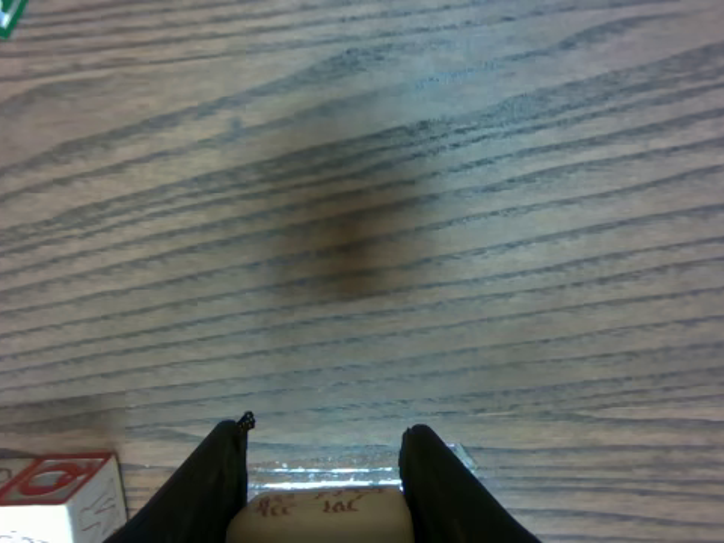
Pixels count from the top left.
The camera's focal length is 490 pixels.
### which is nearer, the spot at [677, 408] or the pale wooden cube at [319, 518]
the pale wooden cube at [319, 518]

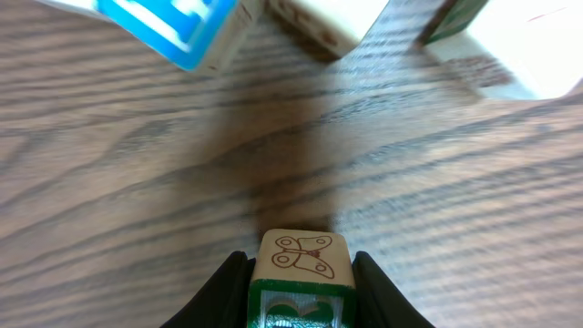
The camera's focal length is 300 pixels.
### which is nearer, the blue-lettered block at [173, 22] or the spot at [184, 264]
the blue-lettered block at [173, 22]

